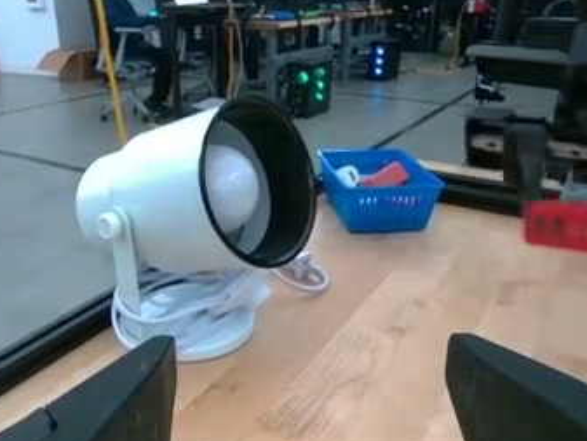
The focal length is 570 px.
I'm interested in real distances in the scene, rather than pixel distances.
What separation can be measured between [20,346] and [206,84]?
476.3cm

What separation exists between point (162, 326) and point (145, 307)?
18 millimetres

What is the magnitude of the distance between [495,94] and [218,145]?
102.1 cm

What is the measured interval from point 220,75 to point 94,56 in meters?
1.692

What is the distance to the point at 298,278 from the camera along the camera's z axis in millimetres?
529

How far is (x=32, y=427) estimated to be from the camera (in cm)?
6.6

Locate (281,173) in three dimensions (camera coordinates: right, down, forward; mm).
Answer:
(-10, -33, 407)

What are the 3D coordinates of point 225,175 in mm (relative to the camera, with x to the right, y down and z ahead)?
(-43, -28, 349)

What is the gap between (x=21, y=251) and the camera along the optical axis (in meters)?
2.407

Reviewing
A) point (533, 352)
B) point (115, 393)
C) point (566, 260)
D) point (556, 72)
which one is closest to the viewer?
point (115, 393)

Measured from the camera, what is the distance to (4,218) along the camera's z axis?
2.748 m

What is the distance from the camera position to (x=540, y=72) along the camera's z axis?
107.8 cm

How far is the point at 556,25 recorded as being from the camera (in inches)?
42.60

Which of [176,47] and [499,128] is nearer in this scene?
[499,128]

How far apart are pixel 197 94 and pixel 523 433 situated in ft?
16.363

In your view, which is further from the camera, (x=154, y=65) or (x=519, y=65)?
(x=154, y=65)

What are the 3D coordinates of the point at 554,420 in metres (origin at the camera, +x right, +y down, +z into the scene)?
(0.034, 0.026, 0.074)

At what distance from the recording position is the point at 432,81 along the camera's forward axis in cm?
547.6

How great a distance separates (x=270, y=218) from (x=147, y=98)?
4.651m

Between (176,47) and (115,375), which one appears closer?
(115,375)

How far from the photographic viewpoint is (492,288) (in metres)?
0.524

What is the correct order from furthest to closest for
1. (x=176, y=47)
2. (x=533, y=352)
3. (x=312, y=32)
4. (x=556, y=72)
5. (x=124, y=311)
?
(x=312, y=32)
(x=176, y=47)
(x=556, y=72)
(x=533, y=352)
(x=124, y=311)

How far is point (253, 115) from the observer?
38.2 cm
